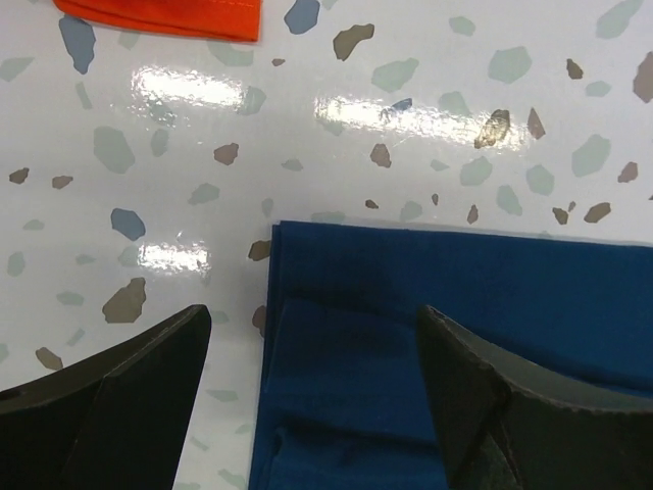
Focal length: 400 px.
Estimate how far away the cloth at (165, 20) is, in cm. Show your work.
Real size ≈ 6.3 cm
Edge pixels: (91, 20), (259, 20)
Apparent size = 259 − 91 = 168 px
Distance = focal length × real size ÷ apparent size = 400 × 6.3 ÷ 168 = 15.0 cm
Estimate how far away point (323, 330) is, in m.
0.18
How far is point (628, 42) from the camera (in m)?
0.17
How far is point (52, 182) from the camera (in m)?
0.17
